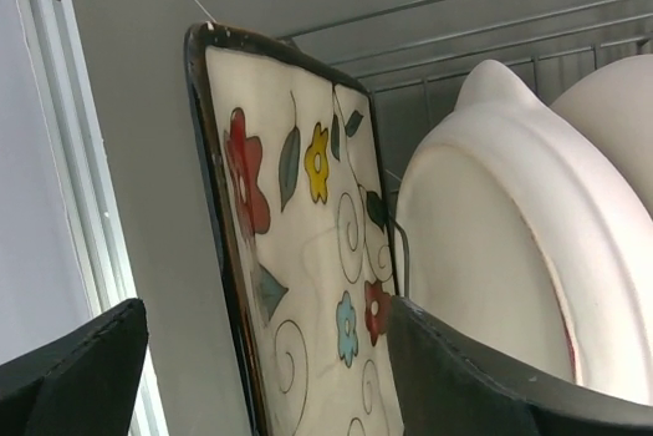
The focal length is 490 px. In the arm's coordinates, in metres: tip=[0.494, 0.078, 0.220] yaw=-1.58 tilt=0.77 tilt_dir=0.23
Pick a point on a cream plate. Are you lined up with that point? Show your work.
Cream plate: pixel (530, 234)
Where the gripper would land if lowered vertically: (264, 309)
Offset right in the picture: about 0.083 m
Offset up in the picture: about 0.022 m
Picture right, in the arm's axes = (cos(yaw), sin(yaw)) = (cos(-1.58), sin(-1.58)) = (-0.009, -1.000)
Picture up, in the arm's axes = (-sin(yaw), cos(yaw)) = (1.000, -0.009)
Move = offset right * picture right + offset up * picture up = 0.083 * (-0.009, -1.000) + 0.022 * (1.000, -0.009) = (0.021, -0.083) m
Goal = tip + move = (0.494, 0.078) + (0.021, -0.083) = (0.515, -0.005) m
Length of the move = sqrt(0.021^2 + (-0.083)^2) = 0.086 m
Lined up (within 0.02 m)? 0.086 >= 0.02, so no
